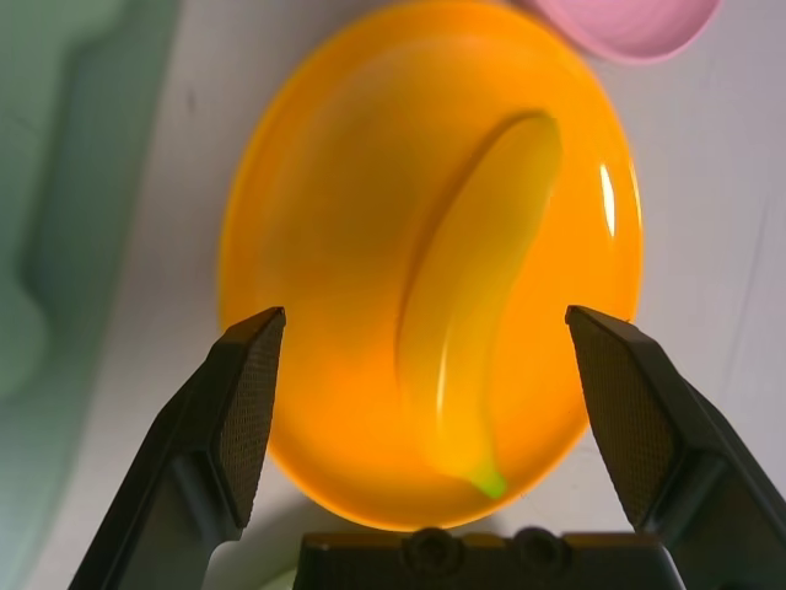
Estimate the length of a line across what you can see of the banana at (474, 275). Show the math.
True size ≈ 14.1 cm
Edges: (441, 472), (498, 133)
Size in the image = √((498 − 441)² + (472 − 133)²) = 344 px
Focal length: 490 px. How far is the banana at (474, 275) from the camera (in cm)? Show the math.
Depth = focal length × true size / size in the image = 490 × 14.1 / 344 = 20.1 cm
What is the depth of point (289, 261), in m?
0.166
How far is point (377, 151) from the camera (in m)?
0.176
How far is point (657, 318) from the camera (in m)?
0.264
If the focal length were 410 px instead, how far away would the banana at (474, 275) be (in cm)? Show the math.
Depth = focal length × true size / size in the image = 410 × 14.1 / 344 = 16.8 cm
